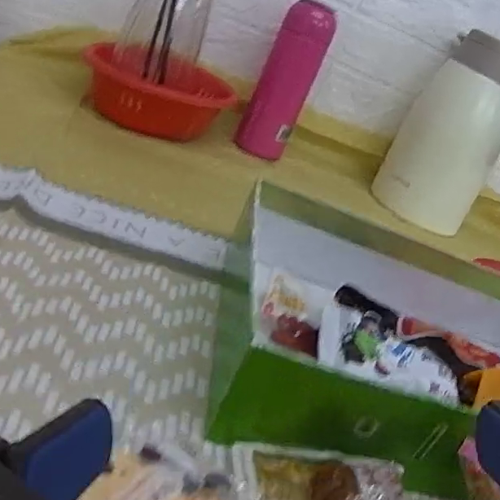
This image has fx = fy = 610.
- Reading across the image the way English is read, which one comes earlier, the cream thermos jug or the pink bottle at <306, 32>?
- The pink bottle
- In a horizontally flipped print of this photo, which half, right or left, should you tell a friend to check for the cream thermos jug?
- Left
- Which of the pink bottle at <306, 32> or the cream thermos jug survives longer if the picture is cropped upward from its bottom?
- The pink bottle
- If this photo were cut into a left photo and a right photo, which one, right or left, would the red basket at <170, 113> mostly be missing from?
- Right
